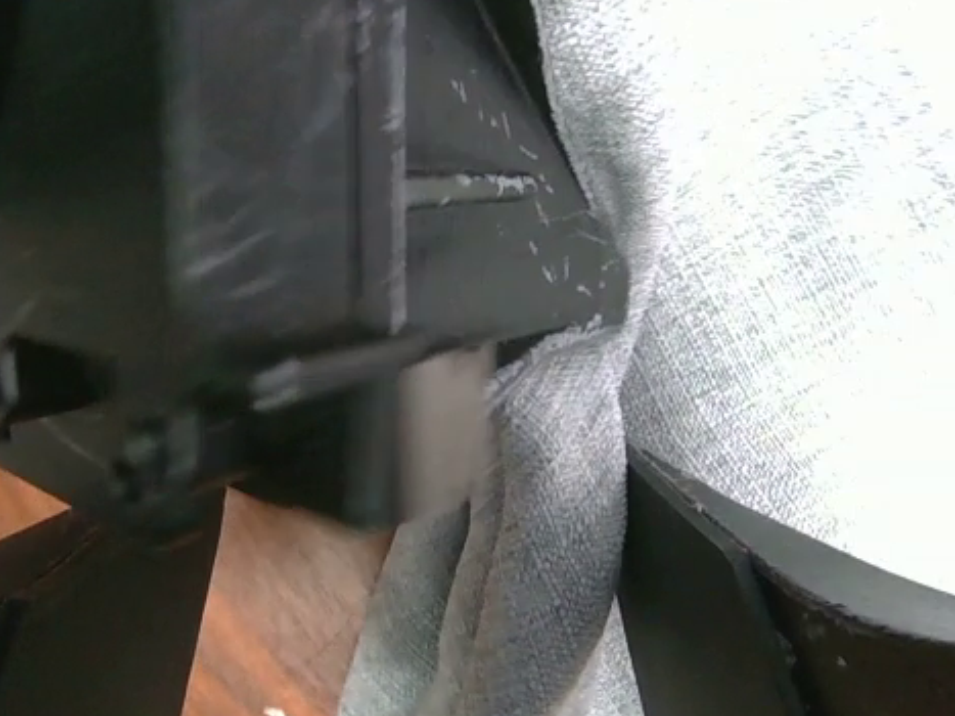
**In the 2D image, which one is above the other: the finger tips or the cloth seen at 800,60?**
The cloth seen at 800,60 appears above the finger tips in the 2D image.

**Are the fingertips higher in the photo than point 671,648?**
Yes.

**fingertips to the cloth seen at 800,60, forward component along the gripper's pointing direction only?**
0.042 m along the approach axis.

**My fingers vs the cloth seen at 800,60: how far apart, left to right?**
Roughly 0.066 m to the right.

